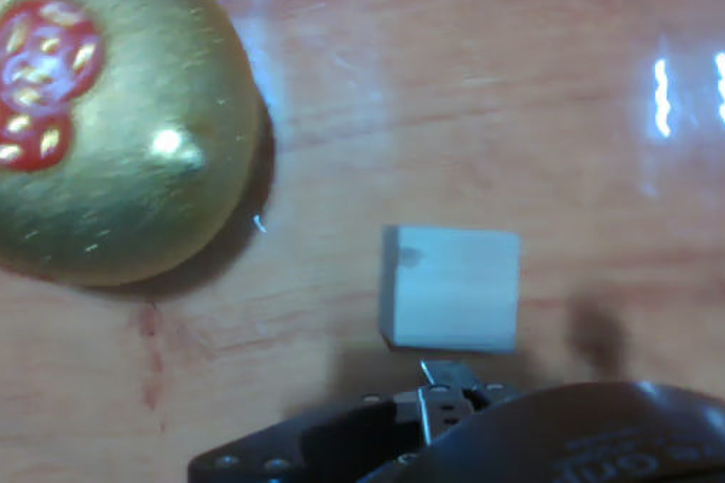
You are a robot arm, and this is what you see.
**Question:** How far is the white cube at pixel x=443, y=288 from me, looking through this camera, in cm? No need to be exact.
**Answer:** around 26 centimeters

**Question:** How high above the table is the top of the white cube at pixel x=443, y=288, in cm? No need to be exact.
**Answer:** around 5 centimeters

